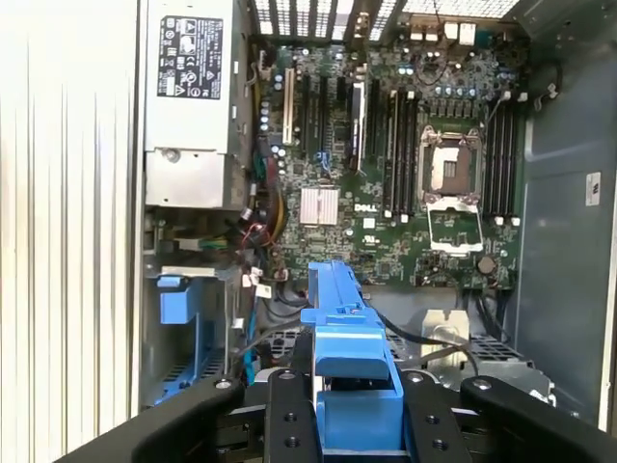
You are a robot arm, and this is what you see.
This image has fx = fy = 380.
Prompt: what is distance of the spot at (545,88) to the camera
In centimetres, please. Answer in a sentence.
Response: That's 43.7 cm.

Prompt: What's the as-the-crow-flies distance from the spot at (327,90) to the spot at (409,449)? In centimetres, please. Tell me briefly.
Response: roughly 43.1 cm

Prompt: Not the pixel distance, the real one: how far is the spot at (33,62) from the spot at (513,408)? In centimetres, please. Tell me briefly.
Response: Approximately 38.5 cm.

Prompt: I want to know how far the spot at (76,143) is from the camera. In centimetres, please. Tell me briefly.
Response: Around 30.4 cm.

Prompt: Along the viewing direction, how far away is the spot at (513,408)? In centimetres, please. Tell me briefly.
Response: Looks like 9.7 cm.

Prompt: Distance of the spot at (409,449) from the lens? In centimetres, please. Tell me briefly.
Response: Somewhere near 8.9 cm.

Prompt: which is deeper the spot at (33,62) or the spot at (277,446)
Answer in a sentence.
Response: The farther one is the spot at (33,62).

